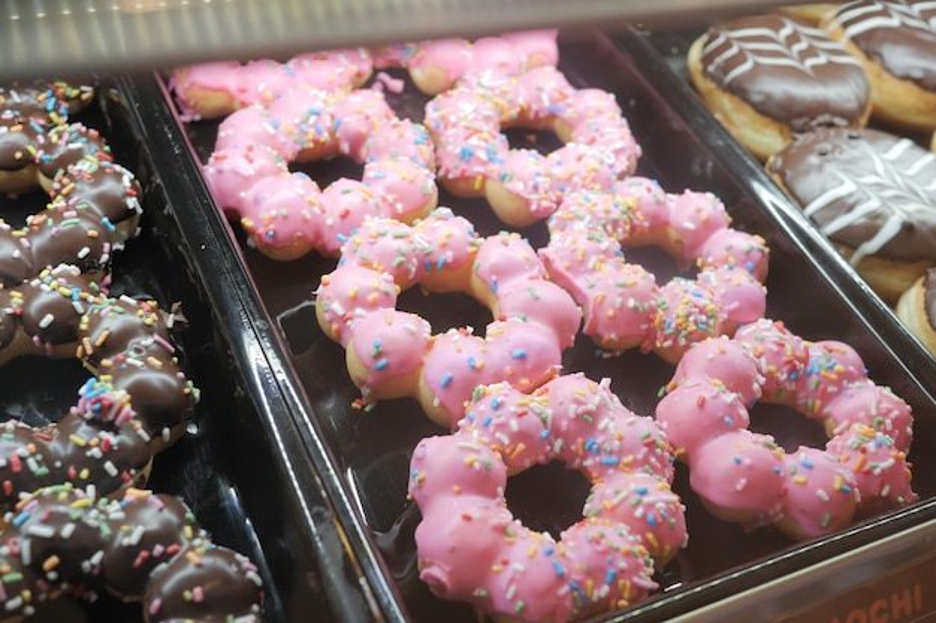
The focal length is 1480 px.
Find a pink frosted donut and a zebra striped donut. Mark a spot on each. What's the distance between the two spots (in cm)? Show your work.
Pink frosted donut: at (456, 348), depth ≈ 49.6 cm
Zebra striped donut: at (776, 81), depth ≈ 62.7 cm
Gap in the image plane ≈ 17.4 cm
Depth gap = 62.7 − 49.6 = 13.1 cm
Distance = √(gap in the image plane² + depth gap²) = √(17.4² + 13.1²) = 21.8 cm
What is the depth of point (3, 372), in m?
0.490
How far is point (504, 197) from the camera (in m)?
0.562
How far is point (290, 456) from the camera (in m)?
0.452
